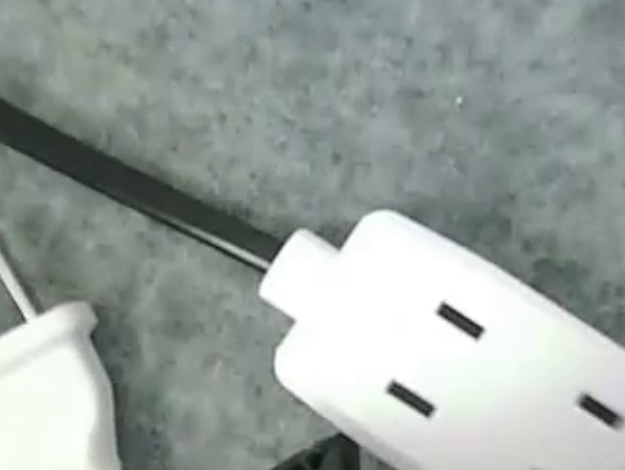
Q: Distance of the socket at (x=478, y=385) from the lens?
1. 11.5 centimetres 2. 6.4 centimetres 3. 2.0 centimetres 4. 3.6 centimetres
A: 1
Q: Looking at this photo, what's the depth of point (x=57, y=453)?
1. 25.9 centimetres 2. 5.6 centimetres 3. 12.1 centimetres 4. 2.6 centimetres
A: 3
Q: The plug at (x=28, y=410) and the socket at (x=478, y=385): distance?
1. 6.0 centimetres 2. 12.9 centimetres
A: 1
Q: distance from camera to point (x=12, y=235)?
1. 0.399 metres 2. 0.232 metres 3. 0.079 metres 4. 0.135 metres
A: 4
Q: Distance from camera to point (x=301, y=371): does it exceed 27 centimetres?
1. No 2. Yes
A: 1
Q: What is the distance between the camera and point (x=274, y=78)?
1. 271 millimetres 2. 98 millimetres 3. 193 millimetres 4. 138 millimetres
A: 4
